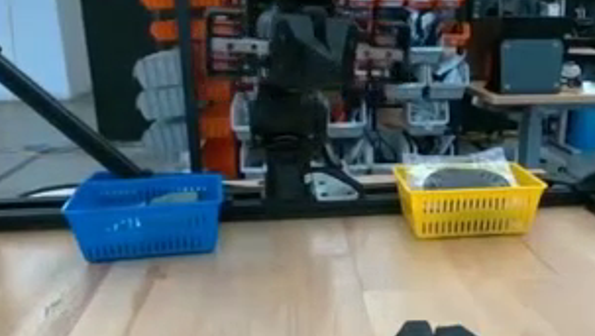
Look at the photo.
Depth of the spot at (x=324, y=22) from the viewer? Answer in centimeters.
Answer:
about 56 cm
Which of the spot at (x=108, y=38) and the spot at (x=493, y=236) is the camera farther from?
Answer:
the spot at (x=108, y=38)
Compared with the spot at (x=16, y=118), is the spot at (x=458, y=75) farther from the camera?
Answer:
no
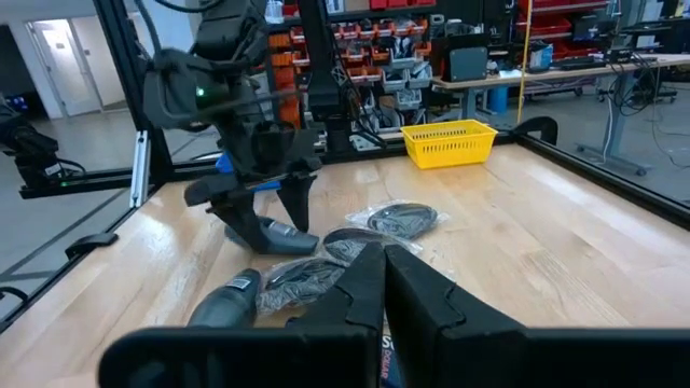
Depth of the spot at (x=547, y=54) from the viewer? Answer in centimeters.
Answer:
about 226 cm
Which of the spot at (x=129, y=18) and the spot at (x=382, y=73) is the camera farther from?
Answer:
the spot at (x=382, y=73)
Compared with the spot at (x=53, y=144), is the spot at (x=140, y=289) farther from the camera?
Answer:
no
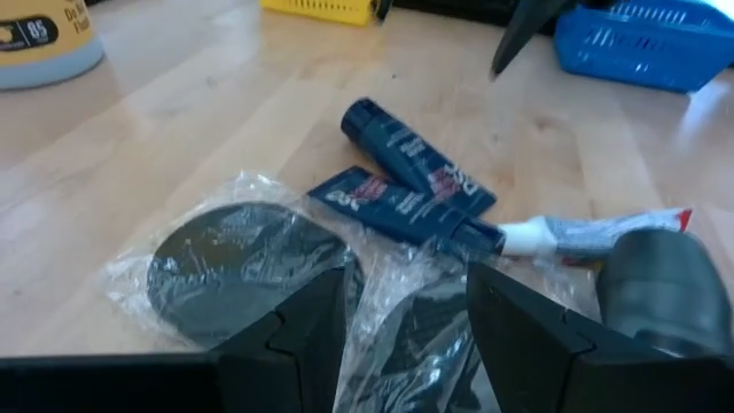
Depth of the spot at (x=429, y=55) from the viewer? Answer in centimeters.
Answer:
about 37 cm
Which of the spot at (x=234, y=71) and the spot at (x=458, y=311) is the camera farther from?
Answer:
the spot at (x=234, y=71)
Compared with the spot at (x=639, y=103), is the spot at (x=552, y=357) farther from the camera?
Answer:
no
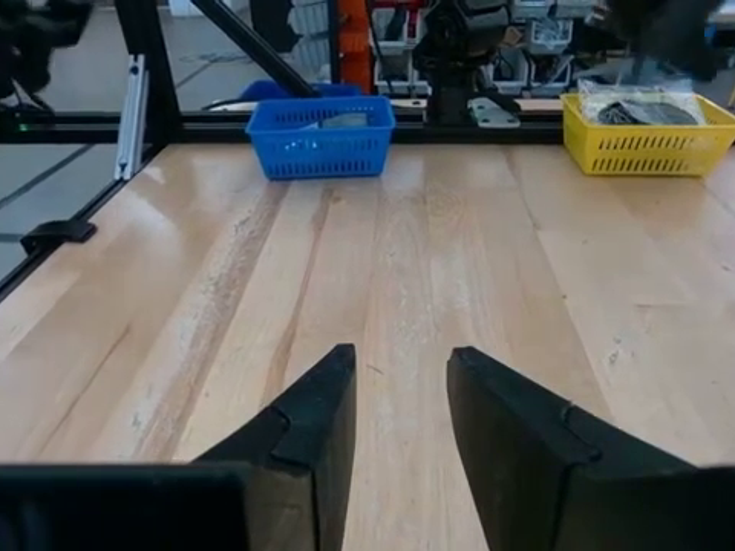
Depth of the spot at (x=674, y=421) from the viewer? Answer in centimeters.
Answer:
about 27 cm
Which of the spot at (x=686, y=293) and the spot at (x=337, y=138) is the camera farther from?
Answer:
the spot at (x=337, y=138)
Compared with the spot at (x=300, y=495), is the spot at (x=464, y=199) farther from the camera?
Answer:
yes
